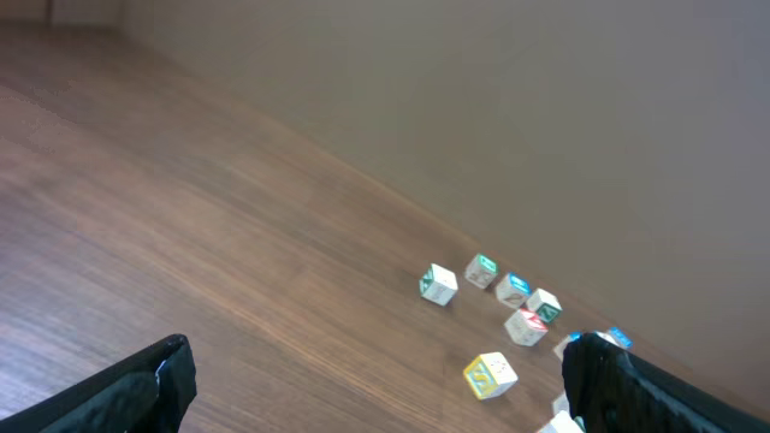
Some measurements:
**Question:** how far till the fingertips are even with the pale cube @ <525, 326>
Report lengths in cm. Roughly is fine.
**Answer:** The pale cube @ <525, 326> is 28 centimeters ahead.

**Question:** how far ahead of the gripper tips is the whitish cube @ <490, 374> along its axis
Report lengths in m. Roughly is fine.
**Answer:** Roughly 0.18 meters ahead of the tips.

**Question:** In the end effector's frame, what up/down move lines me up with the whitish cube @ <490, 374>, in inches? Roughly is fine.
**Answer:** Go 8 inches down.

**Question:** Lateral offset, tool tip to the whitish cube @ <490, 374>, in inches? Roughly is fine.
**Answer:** 4 inches right.

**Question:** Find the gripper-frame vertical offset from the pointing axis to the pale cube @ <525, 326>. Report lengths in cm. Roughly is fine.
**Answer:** Move the gripper 24 centimeters down.

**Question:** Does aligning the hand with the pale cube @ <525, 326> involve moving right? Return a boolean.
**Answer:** true

